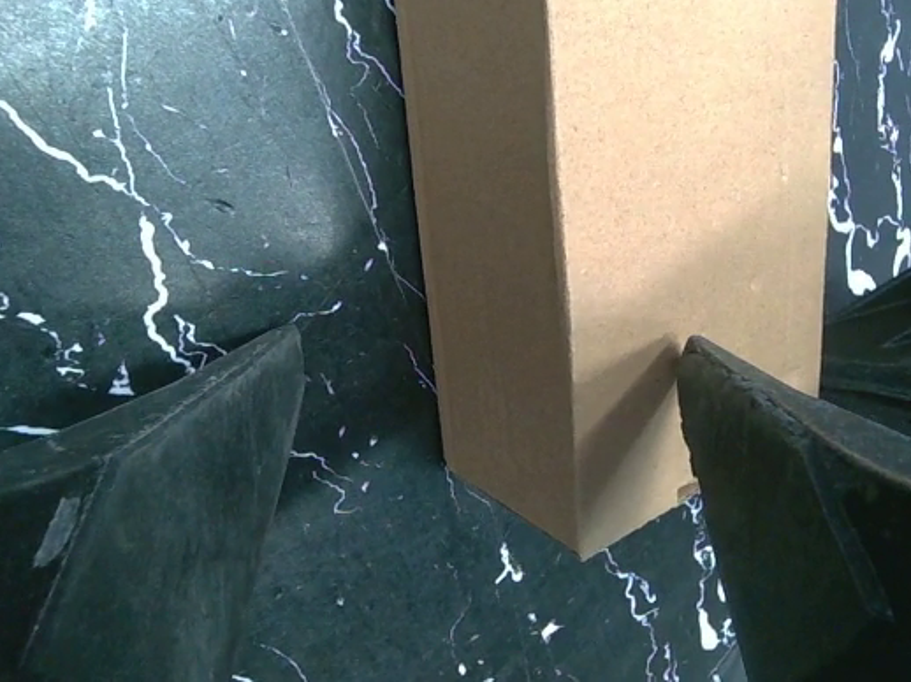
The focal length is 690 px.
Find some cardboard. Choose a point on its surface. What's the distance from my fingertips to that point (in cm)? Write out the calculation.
Where the fingertips would meet: pixel (485, 352), depth ≈ 14.9 cm
Cardboard: pixel (618, 0), depth ≈ 12.4 cm
Ahead = object depth - fingertip depth = 12.4 - 14.9 = -2.5 cm
Right of the fingertips ≈ 2.4 cm
Down from the fingertips ≈ -6.7 cm
Straight-line distance = sqrt(ahead^2 + right^2 + down^2) = sqrt((-2.5)^2 + 2.4^2 + (-6.7)^2) = 7.5 cm
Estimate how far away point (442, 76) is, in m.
0.144
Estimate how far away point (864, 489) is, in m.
0.073
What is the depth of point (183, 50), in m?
0.130
